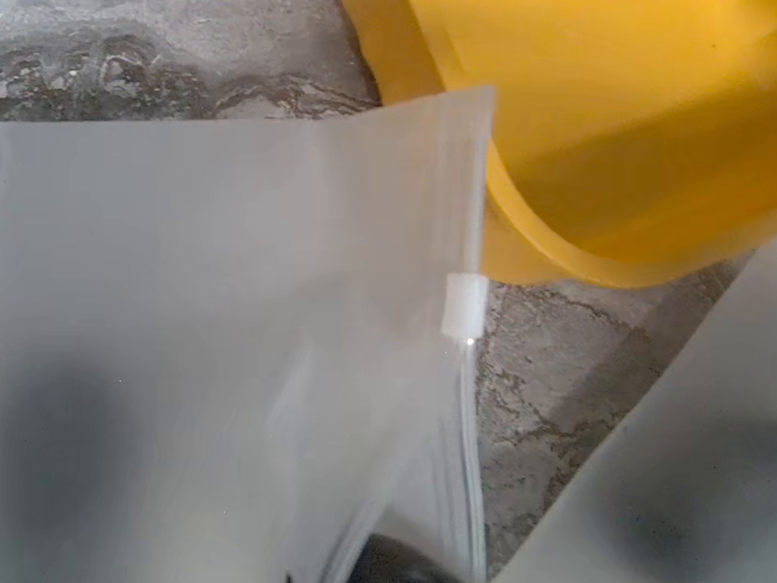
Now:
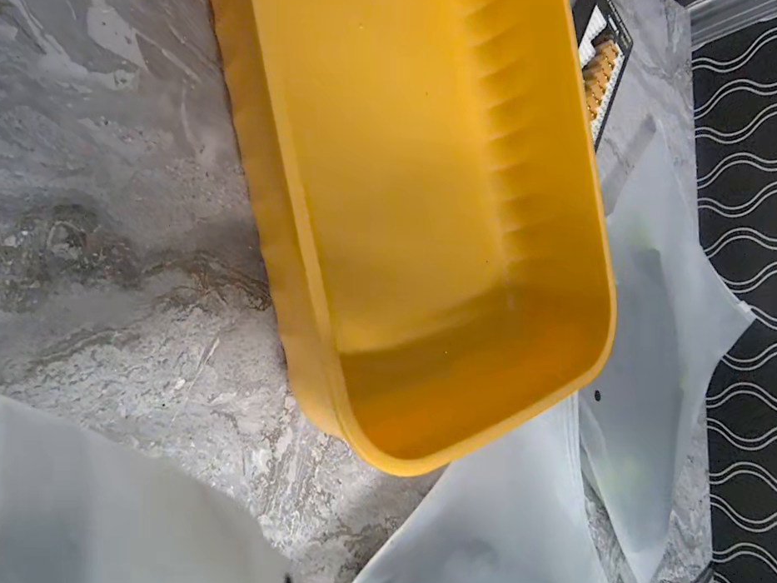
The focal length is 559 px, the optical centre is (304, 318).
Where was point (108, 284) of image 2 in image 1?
[176, 120]
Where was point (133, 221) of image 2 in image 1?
[198, 46]
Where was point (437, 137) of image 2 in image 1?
out of view
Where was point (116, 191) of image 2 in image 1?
[173, 14]
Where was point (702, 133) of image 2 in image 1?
out of view
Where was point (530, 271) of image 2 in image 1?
out of view
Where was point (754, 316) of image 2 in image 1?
out of view
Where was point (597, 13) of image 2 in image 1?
out of view
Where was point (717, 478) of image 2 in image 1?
out of view
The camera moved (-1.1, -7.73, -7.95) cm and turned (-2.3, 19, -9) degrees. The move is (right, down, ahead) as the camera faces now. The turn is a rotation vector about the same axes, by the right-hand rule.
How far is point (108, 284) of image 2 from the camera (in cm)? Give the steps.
Same point in image 1: (176, 120)
Lens distortion: small, but non-square pixels can throw off triangulation
Depth ~ 26.9 cm
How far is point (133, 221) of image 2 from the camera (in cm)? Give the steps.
Same point in image 1: (198, 46)
Lens distortion: small, but non-square pixels can throw off triangulation
Depth ~ 27.8 cm
